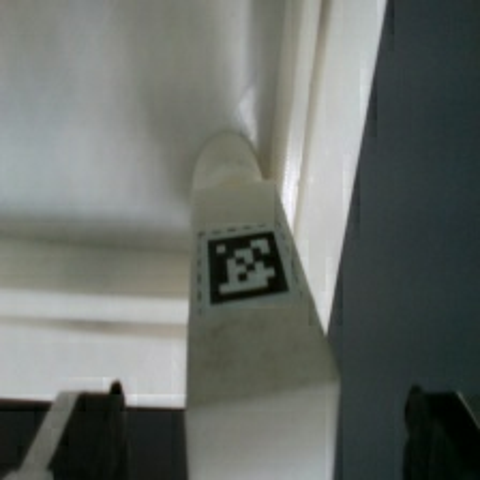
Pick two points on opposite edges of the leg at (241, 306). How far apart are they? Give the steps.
True size ≈ 3.1 cm
Edges: (189, 306), (313, 306)
Apparent size = 313 - 189 = 124 px
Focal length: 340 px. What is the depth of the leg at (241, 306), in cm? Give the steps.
Depth = focal length · true size / apparent size = 340 · 3.1 / 124 = 8.5 cm
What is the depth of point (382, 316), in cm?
19.5
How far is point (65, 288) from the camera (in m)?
0.140
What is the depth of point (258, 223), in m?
0.109
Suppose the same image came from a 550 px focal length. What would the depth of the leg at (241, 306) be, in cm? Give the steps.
Depth = focal length · true size / apparent size = 550 · 3.1 / 124 = 13.8 cm
